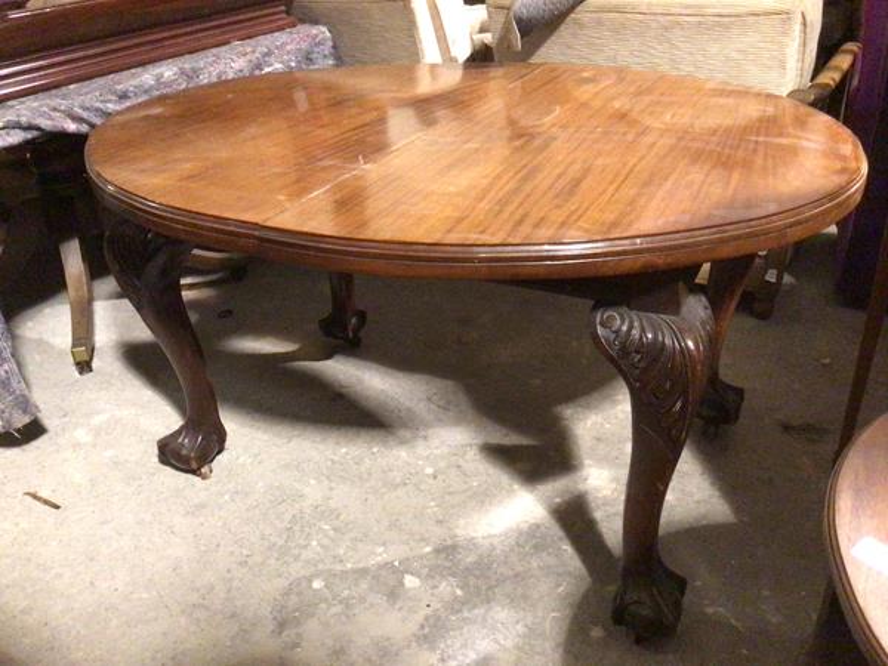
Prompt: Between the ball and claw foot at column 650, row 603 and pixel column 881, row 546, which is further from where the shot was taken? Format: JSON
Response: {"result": "ball and claw foot at column 650, row 603"}

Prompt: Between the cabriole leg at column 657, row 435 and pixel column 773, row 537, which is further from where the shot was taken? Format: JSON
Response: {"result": "pixel column 773, row 537"}

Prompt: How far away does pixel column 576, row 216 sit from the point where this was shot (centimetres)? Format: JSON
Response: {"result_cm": 183.1}

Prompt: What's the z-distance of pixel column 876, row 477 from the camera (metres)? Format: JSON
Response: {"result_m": 1.497}

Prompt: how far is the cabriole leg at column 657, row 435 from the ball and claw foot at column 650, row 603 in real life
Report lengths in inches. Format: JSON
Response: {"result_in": 13.2}

